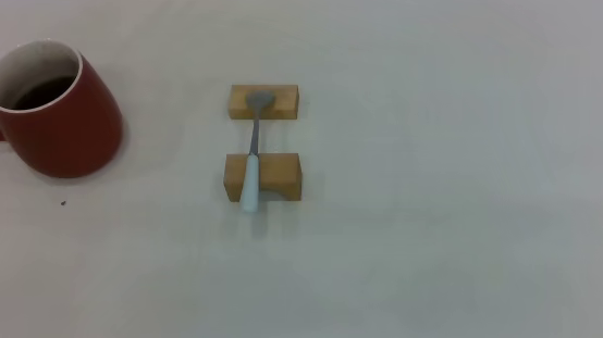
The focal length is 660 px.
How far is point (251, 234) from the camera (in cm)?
55.4
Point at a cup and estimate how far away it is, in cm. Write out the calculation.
Pixel: (61, 122)
Endpoints: (61, 44), (61, 177)
Span in the image = 177 - 44 = 133 px
Physical span ≈ 11.1 cm
Depth = focal length * physical span / span in the image = 660 * 11.1 / 133 = 55.1 cm
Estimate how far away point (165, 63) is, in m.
0.649
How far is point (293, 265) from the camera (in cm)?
53.9
